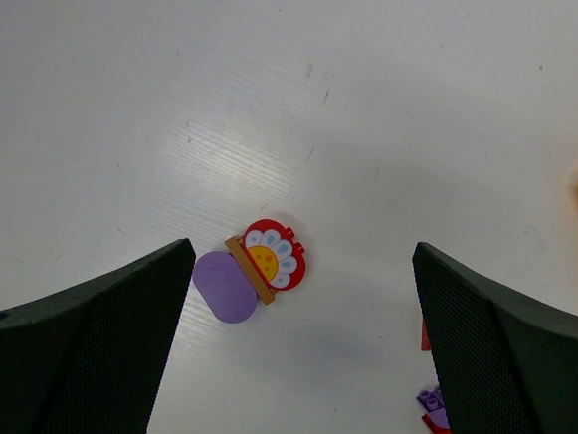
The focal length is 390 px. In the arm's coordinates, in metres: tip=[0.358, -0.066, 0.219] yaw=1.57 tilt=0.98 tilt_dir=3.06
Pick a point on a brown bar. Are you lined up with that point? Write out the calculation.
Brown bar: at (233, 244)
Going straight down, the gripper lands at: (285, 242)
Gap right in the picture ≈ -0.043 m
Gap up in the picture ≈ -0.003 m
Picture right, in the arm's axes = (cos(yaw), sin(yaw)) = (cos(1.57), sin(1.57)) = (0.001, 1.000)
Picture up, in the arm's axes = (-sin(yaw), cos(yaw)) = (-1.000, 0.001)
Move = gap right × picture right + gap up × picture up = -0.043 × (0.001, 1.000) + (-0.003) × (-1.000, 0.001) = (0.003, -0.043) m
Target = tip + move = (0.358, -0.066) + (0.003, -0.043) = (0.361, -0.109) m
Length of the move = √(0.003² + (-0.043)²) = 0.043 m
Lined up (within 0.02 m)? 0.043 ≥ 0.02, so no
